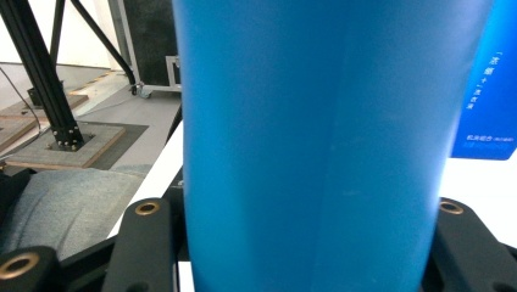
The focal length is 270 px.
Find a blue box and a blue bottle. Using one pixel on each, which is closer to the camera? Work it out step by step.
Blue box: at (487, 91), depth ≈ 24.9 cm
Blue bottle: at (317, 133), depth ≈ 4.5 cm
Depths: 4.5 < 24.9
Closer: blue bottle
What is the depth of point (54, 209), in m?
0.312
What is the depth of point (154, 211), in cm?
7.7
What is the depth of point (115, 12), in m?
2.004
